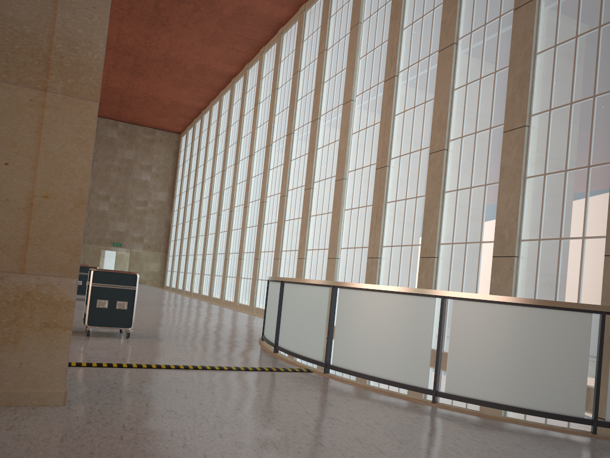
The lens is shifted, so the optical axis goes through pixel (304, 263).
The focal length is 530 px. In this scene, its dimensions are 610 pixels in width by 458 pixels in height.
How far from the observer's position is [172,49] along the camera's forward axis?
3749 centimetres

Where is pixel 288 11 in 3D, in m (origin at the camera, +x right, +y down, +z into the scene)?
(-0.99, -14.62, 30.61)

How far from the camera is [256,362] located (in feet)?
34.6

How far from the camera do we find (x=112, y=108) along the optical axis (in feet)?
174

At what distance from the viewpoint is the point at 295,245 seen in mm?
27463

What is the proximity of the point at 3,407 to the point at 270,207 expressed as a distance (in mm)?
26122

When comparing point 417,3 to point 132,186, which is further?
point 132,186

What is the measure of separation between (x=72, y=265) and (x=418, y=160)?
1456cm

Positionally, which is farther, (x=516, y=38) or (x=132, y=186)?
(x=132, y=186)

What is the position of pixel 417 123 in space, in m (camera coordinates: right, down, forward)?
(4.00, -5.00, 18.78)

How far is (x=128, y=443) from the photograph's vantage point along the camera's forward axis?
4.94 meters

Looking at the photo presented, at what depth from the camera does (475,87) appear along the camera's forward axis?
16.2m

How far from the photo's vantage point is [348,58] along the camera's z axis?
942 inches

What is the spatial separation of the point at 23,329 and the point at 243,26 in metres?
31.3

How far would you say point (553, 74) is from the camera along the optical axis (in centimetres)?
1353

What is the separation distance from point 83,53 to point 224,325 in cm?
1265

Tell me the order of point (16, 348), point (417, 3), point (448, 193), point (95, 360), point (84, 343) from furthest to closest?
point (417, 3) > point (448, 193) > point (84, 343) > point (95, 360) > point (16, 348)

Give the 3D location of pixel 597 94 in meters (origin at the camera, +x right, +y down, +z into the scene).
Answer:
(6.84, -3.95, 12.32)

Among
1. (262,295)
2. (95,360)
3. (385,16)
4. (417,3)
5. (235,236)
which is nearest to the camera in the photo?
(95,360)

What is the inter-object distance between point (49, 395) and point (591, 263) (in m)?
11.3

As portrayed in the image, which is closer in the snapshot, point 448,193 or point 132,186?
point 448,193

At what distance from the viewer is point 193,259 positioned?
4733 cm

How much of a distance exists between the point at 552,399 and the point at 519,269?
709 cm
